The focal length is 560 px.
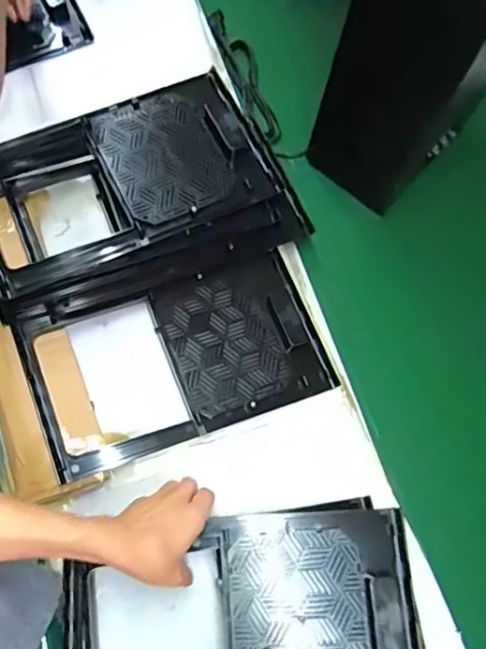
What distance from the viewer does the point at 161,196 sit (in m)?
0.67

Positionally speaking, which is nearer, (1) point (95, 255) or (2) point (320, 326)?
(1) point (95, 255)

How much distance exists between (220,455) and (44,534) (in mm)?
268

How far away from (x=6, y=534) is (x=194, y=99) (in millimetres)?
554

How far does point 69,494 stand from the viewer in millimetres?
598

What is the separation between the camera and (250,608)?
0.54m

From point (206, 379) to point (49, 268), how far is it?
22.0 cm

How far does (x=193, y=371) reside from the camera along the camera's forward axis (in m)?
0.67

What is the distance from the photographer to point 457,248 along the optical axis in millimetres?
761

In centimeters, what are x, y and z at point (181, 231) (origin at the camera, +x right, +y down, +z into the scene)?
(-7.4, -10.4, 66.0)

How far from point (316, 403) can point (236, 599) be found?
24.8cm

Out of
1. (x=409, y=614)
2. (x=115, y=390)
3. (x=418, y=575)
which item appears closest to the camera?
(x=409, y=614)

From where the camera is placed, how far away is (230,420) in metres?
0.66

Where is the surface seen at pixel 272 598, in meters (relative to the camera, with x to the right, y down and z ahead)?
(0.029, 0.274, 0.540)

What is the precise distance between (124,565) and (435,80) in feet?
1.85

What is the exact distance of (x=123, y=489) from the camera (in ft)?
2.08

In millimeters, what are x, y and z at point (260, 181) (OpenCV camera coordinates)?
(17, -163, 678)

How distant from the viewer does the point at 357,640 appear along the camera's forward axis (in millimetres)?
529

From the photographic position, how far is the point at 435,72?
60.8 cm

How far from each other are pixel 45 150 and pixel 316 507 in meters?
0.54

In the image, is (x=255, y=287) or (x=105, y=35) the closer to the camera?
(x=255, y=287)

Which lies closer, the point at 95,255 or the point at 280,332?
the point at 95,255

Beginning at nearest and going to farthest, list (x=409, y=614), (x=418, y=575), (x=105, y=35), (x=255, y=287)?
(x=409, y=614), (x=418, y=575), (x=255, y=287), (x=105, y=35)
